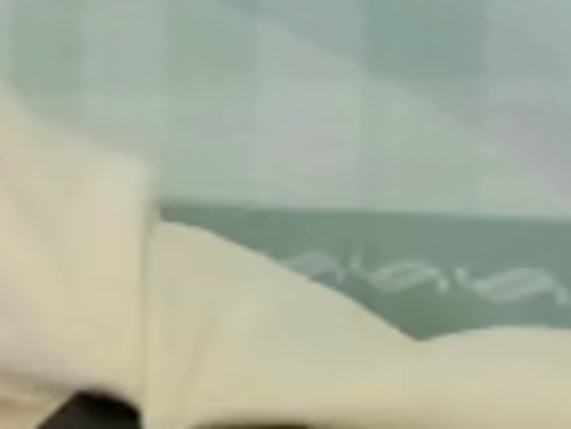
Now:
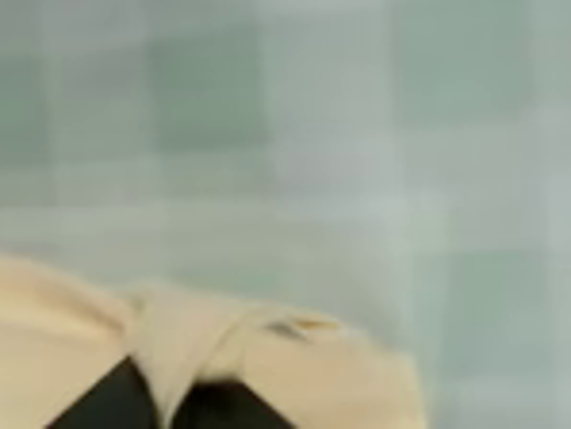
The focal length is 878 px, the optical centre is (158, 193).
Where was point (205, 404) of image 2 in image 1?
on the gripper
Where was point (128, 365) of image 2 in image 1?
on the gripper
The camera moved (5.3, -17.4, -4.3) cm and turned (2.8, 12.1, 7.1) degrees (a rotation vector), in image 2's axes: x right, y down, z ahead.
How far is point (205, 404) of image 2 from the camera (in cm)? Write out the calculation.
Same point in image 1: it moves with the camera, so can't triangulate
Depth ≈ 15.6 cm
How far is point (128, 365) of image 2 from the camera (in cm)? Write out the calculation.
Same point in image 1: it moves with the camera, so can't triangulate
Depth ≈ 17.7 cm
